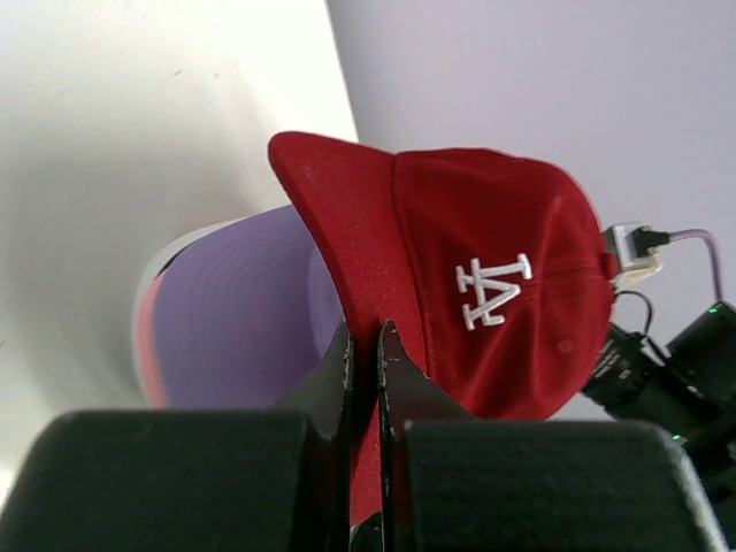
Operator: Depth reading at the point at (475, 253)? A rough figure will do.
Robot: Looks like 8 inches.
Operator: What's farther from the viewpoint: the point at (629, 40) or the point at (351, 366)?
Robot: the point at (629, 40)
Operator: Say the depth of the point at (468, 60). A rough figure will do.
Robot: It's about 24 inches away.
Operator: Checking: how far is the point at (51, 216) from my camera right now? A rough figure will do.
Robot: About 10 inches.
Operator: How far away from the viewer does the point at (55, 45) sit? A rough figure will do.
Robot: I'd say 10 inches.
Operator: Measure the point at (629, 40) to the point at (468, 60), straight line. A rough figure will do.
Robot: It comes to 7 inches.
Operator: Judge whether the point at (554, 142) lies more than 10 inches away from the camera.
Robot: yes
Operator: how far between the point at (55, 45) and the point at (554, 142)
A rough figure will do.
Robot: ~21 inches
